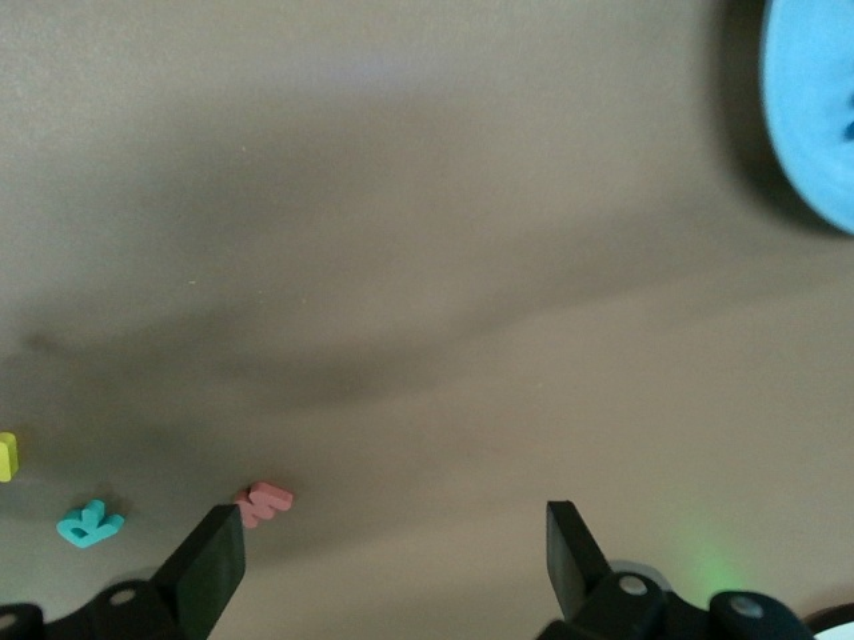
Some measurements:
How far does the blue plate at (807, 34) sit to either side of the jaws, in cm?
15.3 right
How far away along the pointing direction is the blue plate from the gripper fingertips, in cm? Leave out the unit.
4.6
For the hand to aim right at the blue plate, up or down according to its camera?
up
